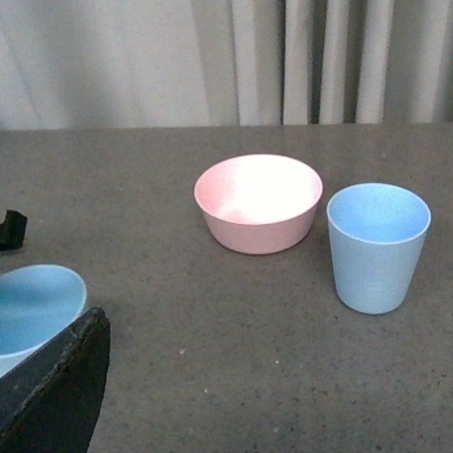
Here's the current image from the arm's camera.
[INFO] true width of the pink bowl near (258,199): 11.3cm
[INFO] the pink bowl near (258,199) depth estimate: 55.3cm
